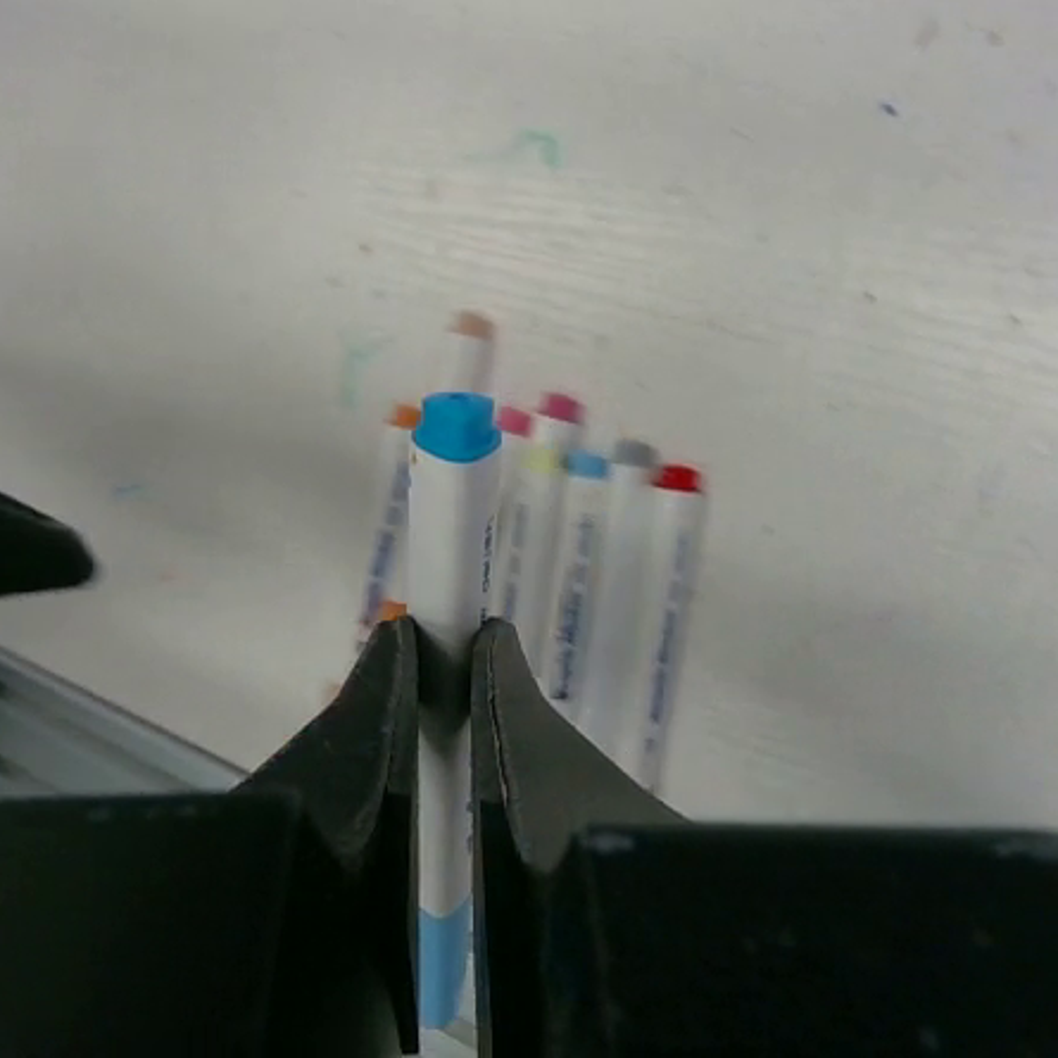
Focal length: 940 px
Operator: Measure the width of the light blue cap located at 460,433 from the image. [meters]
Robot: Roughly 0.011 m
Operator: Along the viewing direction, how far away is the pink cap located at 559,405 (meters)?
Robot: Roughly 0.277 m
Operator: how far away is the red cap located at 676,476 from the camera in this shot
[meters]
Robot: Roughly 0.263 m
